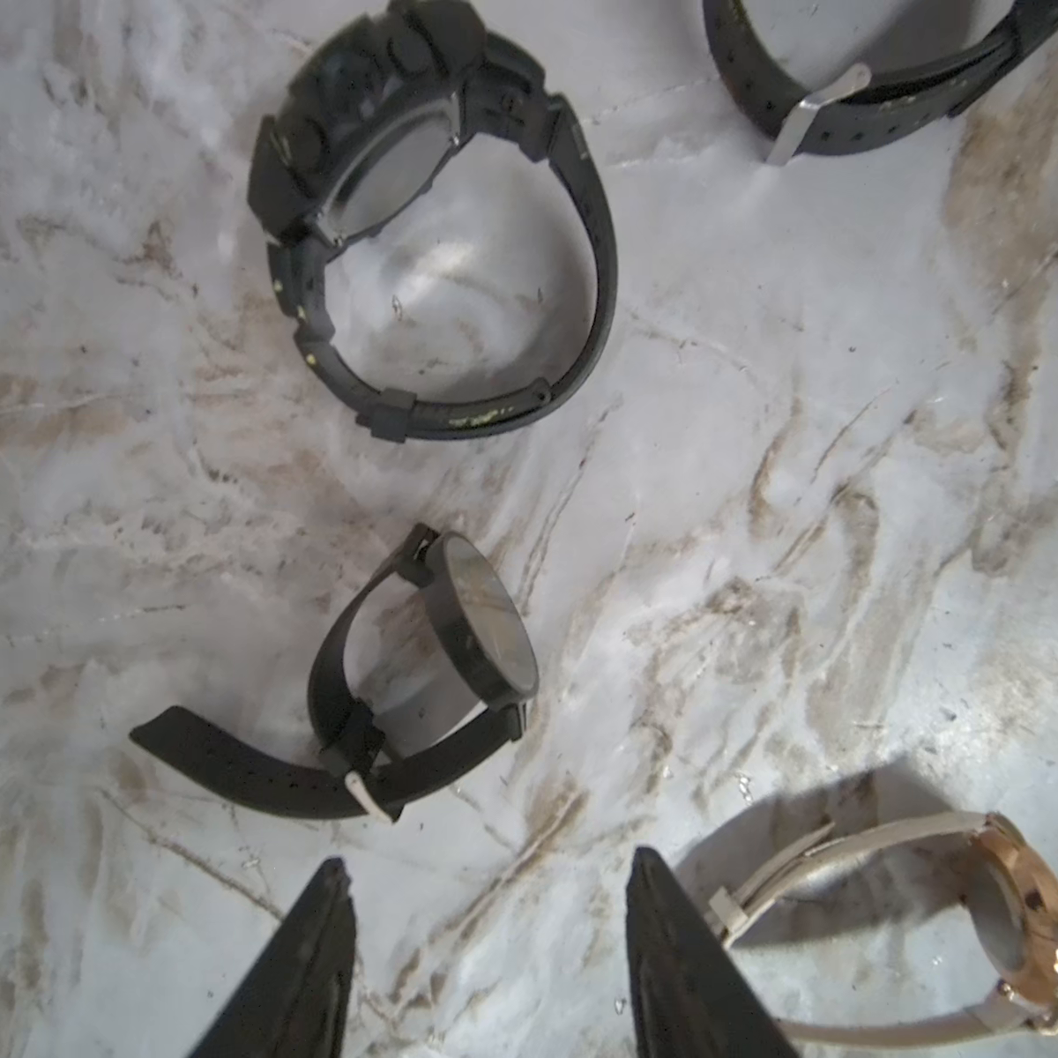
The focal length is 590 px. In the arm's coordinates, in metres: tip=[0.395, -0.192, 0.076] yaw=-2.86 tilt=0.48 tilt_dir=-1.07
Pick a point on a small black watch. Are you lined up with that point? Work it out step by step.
Small black watch: pixel (429, 669)
Spot straight below the gripper: (505, 754)
Gap right in the picture ≈ -0.020 m
Gap up in the picture ≈ 0.021 m
Picture right, in the arm's axes = (cos(yaw), sin(yaw)) = (cos(-2.86), sin(-2.86)) = (-0.961, -0.278)
Picture up, in the arm's axes = (-sin(yaw), cos(yaw)) = (0.278, -0.961)
Move = gap right * picture right + gap up * picture up = -0.020 * (-0.961, -0.278) + 0.021 * (0.278, -0.961) = (0.025, -0.015) m
Goal = tip + move = (0.395, -0.192) + (0.025, -0.015) = (0.420, -0.207) m
Length of the move = sqrt(0.025^2 + (-0.015)^2) = 0.029 m
Lined up (within 0.02 m)? 0.029 >= 0.02, so no
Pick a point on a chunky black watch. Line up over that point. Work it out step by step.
Chunky black watch: pixel (429, 240)
Spot straight below the gripper: (505, 754)
Gap right in the picture ≈ -0.019 m
Gap up in the picture ≈ 0.127 m
Picture right, in the arm's axes = (cos(yaw), sin(yaw)) = (cos(-2.86), sin(-2.86)) = (-0.961, -0.278)
Picture up, in the arm's axes = (-sin(yaw), cos(yaw)) = (0.278, -0.961)
Move = gap right * picture right + gap up * picture up = -0.019 * (-0.961, -0.278) + 0.127 * (0.278, -0.961) = (0.054, -0.117) m
Goal = tip + move = (0.395, -0.192) + (0.054, -0.117) = (0.449, -0.309) m
Length of the move = sqrt(0.054^2 + (-0.117)^2) = 0.129 m
Lined up before the move (within 0.02 m)? 0.129 >= 0.02, so no
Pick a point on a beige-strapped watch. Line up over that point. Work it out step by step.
Beige-strapped watch: pixel (923, 924)
Spot straight below the gripper: (505, 754)
Gap right in the picture ≈ 0.102 m
Gap up in the picture ≈ -0.035 m
Picture right, in the arm's axes = (cos(yaw), sin(yaw)) = (cos(-2.86), sin(-2.86)) = (-0.961, -0.278)
Picture up, in the arm's axes = (-sin(yaw), cos(yaw)) = (0.278, -0.961)
Move = gap right * picture right + gap up * picture up = 0.102 * (-0.961, -0.278) + (-0.035) * (0.278, -0.961) = (-0.108, 0.005) m
Goal = tip + move = (0.395, -0.192) + (-0.108, 0.005) = (0.287, -0.187) m
Length of the move = sqrt((-0.108)^2 + 0.005^2) = 0.108 m
Lined up before the move (within 0.02 m)? 0.108 >= 0.02, so no
